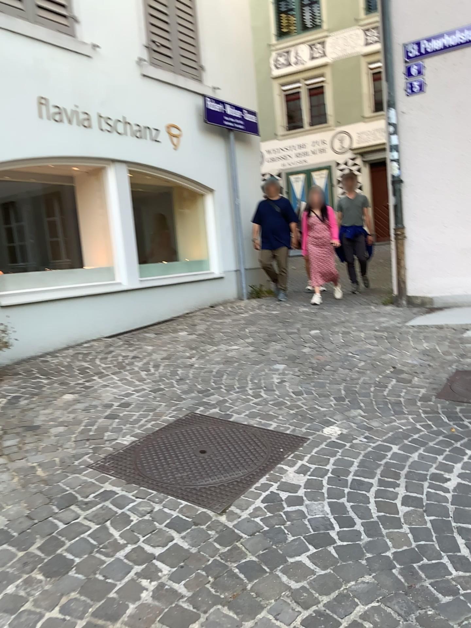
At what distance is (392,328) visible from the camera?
4.95 m

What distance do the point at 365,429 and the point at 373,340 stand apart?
6.08 feet

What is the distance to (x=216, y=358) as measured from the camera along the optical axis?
14.6 ft

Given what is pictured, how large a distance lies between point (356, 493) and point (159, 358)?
2624 mm

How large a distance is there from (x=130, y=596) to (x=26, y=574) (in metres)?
0.40

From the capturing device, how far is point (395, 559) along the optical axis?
180cm

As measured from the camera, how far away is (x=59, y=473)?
2512mm

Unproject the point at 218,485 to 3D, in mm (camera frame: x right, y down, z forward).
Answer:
(-72, 797, 2332)

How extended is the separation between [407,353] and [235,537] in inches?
104

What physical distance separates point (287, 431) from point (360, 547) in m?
1.04

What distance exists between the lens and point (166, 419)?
3.16 m

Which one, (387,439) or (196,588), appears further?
(387,439)

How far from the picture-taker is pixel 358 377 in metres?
3.69

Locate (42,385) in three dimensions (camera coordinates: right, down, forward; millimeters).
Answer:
(-1438, 582, 3902)

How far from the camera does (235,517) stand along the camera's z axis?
6.84 feet

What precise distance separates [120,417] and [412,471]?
1.73 metres

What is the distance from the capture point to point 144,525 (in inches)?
81.4

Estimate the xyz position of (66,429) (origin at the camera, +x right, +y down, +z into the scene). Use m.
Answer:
(-0.98, 0.71, 3.04)

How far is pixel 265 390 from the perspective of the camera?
3.60 m
